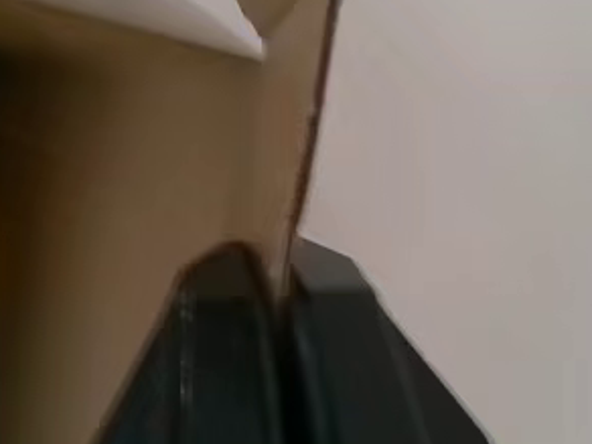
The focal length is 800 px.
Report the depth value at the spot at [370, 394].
6.5 cm
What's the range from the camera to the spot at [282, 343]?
7.2 cm
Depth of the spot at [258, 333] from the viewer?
7.0 cm
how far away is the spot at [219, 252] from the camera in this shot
8.4 cm
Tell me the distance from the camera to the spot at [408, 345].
7.1 cm
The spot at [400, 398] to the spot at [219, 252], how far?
2.6 cm
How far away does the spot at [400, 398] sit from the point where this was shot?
6.6 cm
